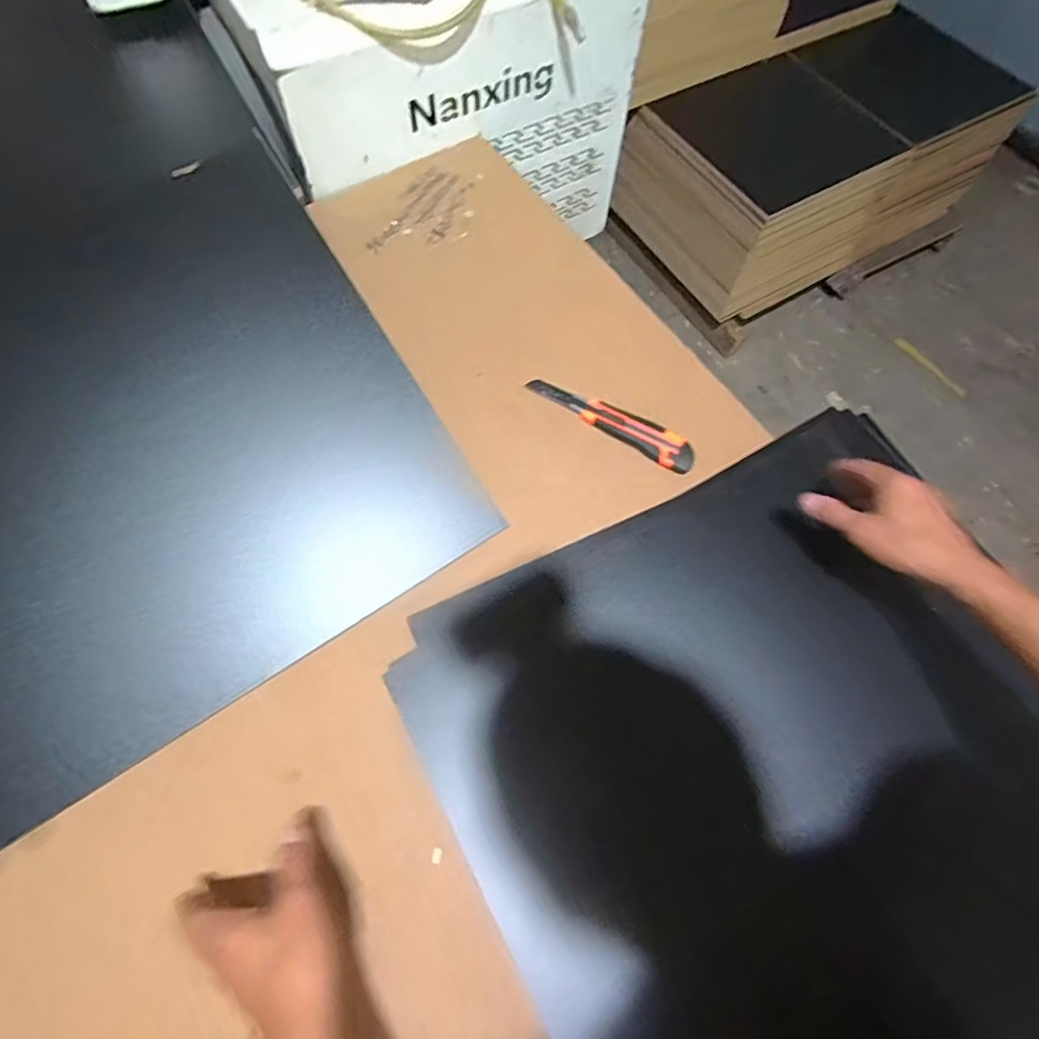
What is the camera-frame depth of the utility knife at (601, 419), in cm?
66.8
